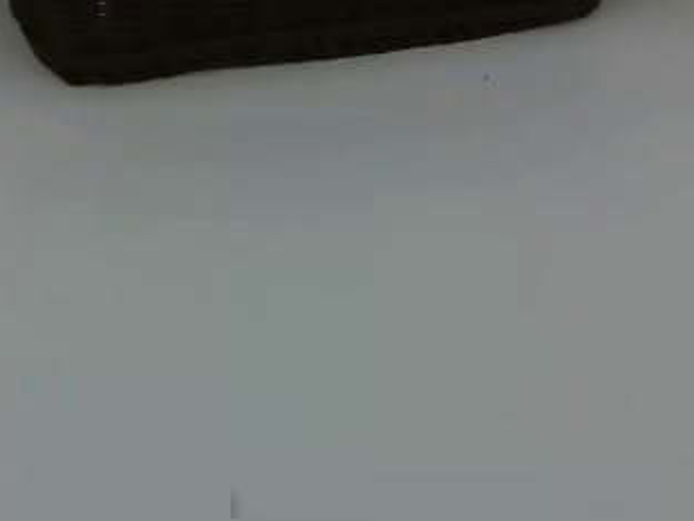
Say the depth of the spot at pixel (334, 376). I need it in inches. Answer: 19.6in
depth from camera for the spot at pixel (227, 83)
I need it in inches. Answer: 23.8in
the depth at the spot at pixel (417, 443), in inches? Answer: 18.9in
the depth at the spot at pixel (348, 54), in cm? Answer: 62.2cm
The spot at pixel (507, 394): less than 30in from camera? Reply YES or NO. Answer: YES
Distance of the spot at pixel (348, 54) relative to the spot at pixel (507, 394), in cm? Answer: 19.6cm
